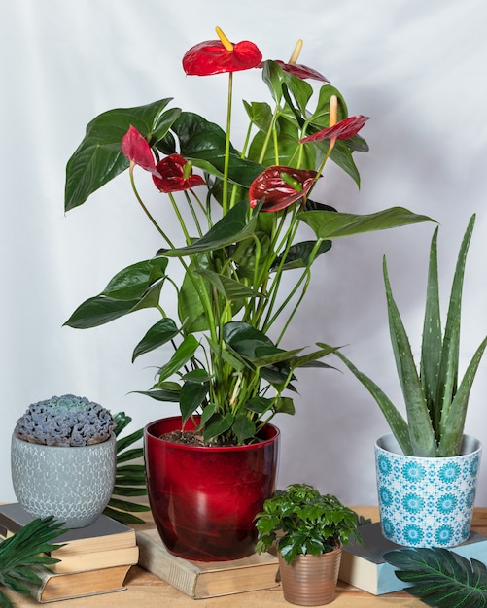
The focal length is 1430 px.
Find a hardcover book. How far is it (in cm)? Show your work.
Pixel: (206, 571)
Opposite edges: (139, 558), (278, 583)
Span in pixels = sqrt((278 - 139)^2 + (583 - 558)^2) = 141 px
True span: about 16.7 cm
Depth = focal length * true span / span in pixels = 1430 * 16.7 / 141 = 169.4 cm
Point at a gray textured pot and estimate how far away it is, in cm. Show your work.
Pixel: (63, 479)
Opposite edges: (12, 475), (114, 483)
Span in pixels = sqrt((114 - 12)^2 + (483 - 475)^2) = 102 px
True span: about 12.0 cm
Depth = focal length * true span / span in pixels = 1430 * 12.0 / 102 = 168.2 cm
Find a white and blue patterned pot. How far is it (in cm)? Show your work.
Pixel: (426, 494)
Opposite edges: (377, 479), (472, 508)
Span in pixels = sqrt((472 - 377)^2 + (508 - 479)^2) = 99 px
True span: about 11.9 cm
Depth = focal length * true span / span in pixels = 1430 * 11.9 / 99 = 171.9 cm
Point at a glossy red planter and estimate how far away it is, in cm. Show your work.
Pixel: (208, 491)
Opposite edges: (144, 443), (255, 526)
Span in pixels = sqrt((255 - 144)^2 + (526 - 443)^2) = 139 px
True span: about 16.4 cm
Depth = focal length * true span / span in pixels = 1430 * 16.4 / 139 = 168.7 cm
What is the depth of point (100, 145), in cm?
165.6
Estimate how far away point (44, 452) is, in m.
1.67
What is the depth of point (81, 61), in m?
2.18
